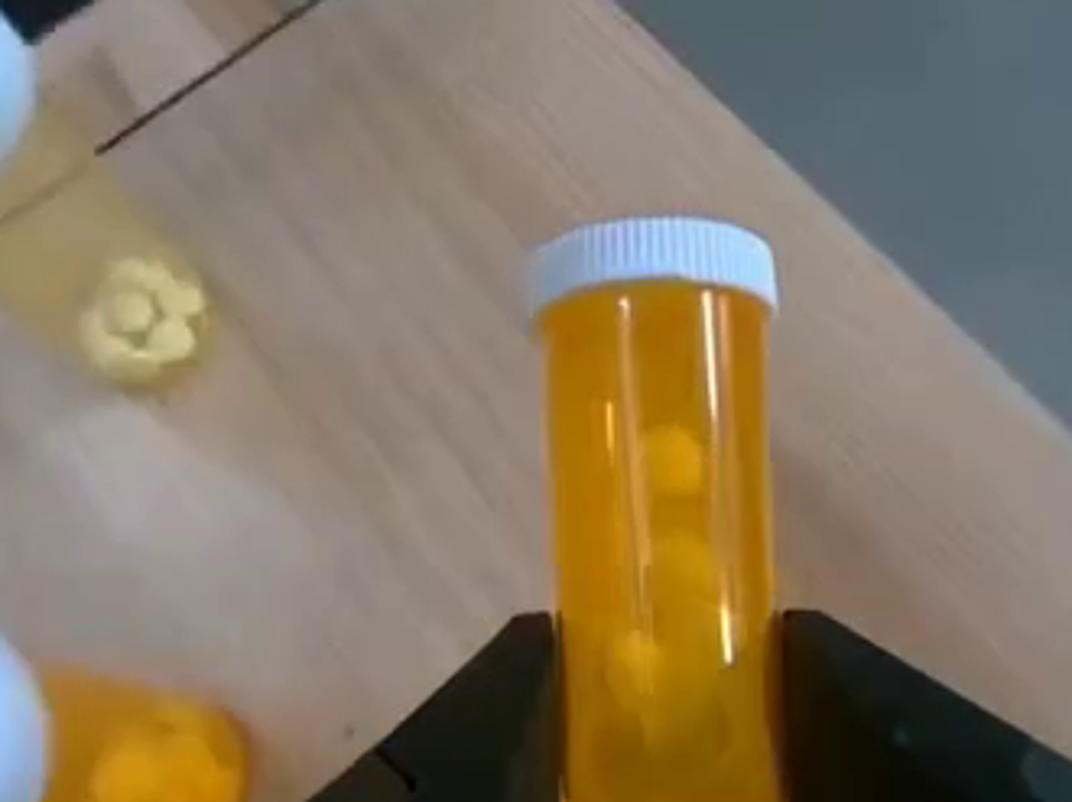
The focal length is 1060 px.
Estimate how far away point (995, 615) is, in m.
0.146
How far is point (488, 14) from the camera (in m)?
0.180
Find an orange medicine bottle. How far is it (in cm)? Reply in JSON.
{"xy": [651, 284], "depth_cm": 10.1}
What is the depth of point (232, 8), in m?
0.366
